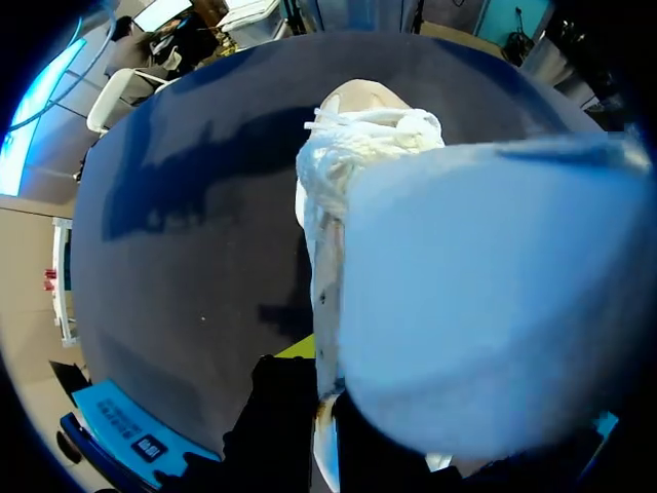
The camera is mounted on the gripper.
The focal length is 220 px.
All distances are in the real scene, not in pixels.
The direct distance between pixel (x=252, y=262) and pixel (x=198, y=200) works out to 9.9 cm.
Seen from the camera, pixel (x=215, y=137) lies at a depth of 20.6 cm.
The z-distance from the camera to pixel (x=252, y=262) is 18.9 cm.
Pixel (x=162, y=339) appears at a camera distance of 20.7 cm.
